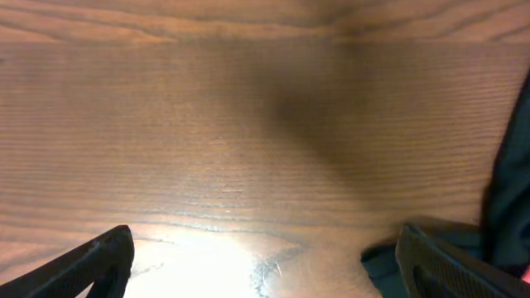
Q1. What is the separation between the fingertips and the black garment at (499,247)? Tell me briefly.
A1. Something like 0.240m.

